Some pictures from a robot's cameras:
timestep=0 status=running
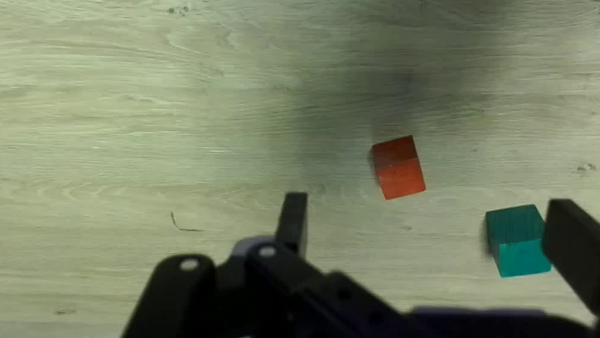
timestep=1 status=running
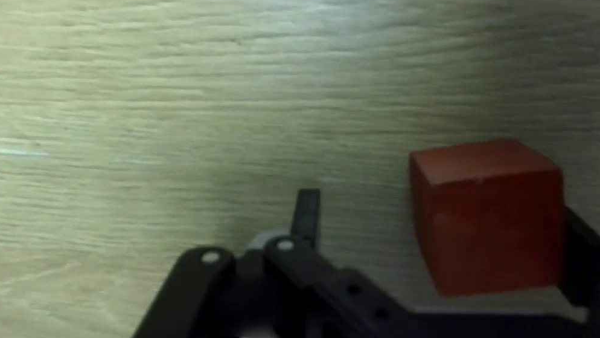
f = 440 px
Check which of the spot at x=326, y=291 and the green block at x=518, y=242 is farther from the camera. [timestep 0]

The green block at x=518, y=242 is further.

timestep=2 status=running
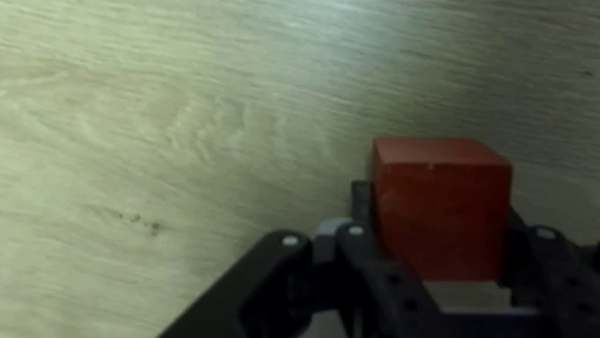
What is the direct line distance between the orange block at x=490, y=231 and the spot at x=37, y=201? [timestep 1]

Best guess: 17.4 cm.

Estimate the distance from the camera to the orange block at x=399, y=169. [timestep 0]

Maybe 40.8 cm.

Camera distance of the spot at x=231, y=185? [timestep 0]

About 45.8 cm.

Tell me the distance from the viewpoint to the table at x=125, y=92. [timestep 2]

Close to 21.4 cm.

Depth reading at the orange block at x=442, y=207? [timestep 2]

14.0 cm from the camera.

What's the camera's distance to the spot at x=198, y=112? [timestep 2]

The depth is 20.9 cm.

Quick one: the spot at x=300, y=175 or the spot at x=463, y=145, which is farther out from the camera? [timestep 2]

The spot at x=300, y=175 is the more distant one.

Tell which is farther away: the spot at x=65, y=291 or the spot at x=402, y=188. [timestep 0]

The spot at x=65, y=291 is further away.

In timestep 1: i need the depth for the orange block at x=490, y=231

13.4 cm from the camera.

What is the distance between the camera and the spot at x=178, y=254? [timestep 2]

It's about 22.6 cm away.

